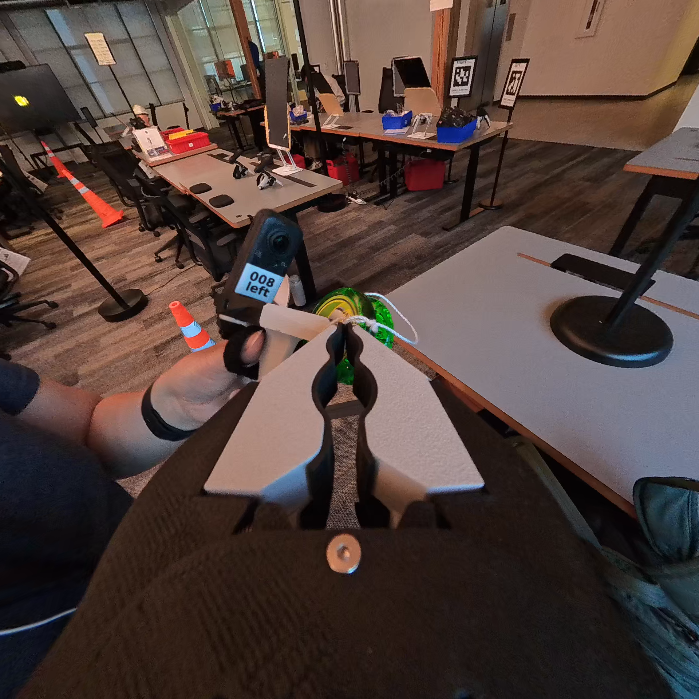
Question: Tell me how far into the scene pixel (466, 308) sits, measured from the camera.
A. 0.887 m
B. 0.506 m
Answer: A.

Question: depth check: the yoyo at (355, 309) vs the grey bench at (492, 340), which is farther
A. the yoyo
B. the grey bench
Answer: B.

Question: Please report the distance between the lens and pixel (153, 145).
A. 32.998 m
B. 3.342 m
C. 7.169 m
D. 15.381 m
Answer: B.

